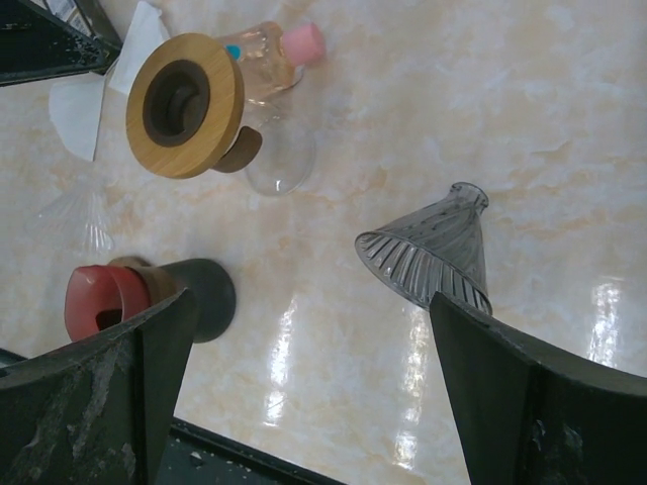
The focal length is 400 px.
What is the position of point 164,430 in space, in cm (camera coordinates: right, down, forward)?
(-4.8, 5.6, 11.8)

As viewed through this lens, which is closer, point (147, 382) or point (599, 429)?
point (599, 429)

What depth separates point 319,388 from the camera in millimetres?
370

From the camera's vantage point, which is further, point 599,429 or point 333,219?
point 333,219

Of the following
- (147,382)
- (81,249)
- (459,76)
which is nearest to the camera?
(147,382)

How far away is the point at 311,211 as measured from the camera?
38.5 centimetres

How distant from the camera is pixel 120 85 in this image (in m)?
0.507

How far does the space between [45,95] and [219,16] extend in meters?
0.321

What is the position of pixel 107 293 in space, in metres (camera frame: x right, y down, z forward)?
(-0.193, 0.043, 0.352)

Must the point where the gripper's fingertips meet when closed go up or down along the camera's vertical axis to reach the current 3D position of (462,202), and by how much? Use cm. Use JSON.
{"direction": "up", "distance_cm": 5.3}

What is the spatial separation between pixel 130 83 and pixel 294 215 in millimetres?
298

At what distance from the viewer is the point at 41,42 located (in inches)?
8.14

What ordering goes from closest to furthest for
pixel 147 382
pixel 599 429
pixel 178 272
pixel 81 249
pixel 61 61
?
pixel 599 429, pixel 147 382, pixel 61 61, pixel 178 272, pixel 81 249

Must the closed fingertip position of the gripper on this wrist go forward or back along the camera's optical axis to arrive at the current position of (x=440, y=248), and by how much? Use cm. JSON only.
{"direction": "forward", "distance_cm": 10.0}

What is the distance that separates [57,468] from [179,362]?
6.1 centimetres

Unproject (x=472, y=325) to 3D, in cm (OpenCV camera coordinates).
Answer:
(4.2, 2.2, 11.0)

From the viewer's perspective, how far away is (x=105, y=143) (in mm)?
516

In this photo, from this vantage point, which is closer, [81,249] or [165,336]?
[165,336]

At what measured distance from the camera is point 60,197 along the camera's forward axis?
548mm

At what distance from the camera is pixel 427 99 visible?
1.132 feet

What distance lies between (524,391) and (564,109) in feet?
0.963

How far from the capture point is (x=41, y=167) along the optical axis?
0.571 m

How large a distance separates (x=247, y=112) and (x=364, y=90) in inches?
5.05

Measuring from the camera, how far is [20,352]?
1.854 feet

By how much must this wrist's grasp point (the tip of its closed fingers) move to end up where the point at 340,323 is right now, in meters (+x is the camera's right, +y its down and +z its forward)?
(0.019, 0.052, 0.216)

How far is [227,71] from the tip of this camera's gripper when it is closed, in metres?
0.178

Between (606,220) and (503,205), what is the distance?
0.070 metres
